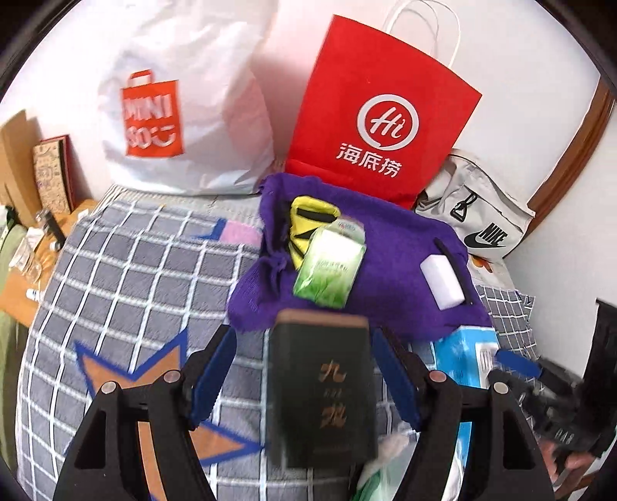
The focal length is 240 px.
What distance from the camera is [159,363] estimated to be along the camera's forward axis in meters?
0.171

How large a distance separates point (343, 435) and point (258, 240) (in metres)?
0.225

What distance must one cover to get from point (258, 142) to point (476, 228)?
0.408 metres

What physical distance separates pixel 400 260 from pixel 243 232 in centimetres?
22.4

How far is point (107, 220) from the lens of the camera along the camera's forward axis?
222 millimetres

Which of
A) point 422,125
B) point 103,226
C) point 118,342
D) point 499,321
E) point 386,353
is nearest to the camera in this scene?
point 386,353

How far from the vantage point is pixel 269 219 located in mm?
258

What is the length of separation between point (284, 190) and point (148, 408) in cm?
29.7

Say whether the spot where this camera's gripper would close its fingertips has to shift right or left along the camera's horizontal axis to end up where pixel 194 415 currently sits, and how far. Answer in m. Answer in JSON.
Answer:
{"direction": "left", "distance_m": 0.035}

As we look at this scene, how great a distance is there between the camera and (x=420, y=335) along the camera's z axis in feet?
0.776

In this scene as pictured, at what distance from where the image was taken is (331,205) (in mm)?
303

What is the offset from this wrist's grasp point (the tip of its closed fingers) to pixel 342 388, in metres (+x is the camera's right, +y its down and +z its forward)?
(0.027, 0.051, 0.021)

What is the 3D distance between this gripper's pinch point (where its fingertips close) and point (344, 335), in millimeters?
59

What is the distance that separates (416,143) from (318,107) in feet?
0.472

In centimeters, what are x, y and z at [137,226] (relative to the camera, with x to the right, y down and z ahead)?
(-20.3, -5.0, 23.4)

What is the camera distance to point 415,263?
339 mm

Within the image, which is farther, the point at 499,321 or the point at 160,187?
the point at 499,321

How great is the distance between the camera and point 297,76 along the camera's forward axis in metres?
0.282

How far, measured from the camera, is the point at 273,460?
11.7cm

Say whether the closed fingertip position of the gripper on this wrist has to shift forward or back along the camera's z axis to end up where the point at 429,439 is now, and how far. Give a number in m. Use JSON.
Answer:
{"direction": "back", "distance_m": 0.085}

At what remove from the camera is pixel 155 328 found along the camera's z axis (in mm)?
188

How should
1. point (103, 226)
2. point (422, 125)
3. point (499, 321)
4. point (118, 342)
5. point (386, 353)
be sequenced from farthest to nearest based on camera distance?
point (499, 321) > point (422, 125) > point (103, 226) > point (118, 342) > point (386, 353)

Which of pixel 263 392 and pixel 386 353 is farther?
pixel 263 392

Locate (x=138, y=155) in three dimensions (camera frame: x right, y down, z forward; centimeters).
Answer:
(-19.1, -13.0, 20.0)

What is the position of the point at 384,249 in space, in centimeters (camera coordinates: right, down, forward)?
(11.7, -2.7, 33.4)

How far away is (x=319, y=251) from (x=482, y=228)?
36.2cm
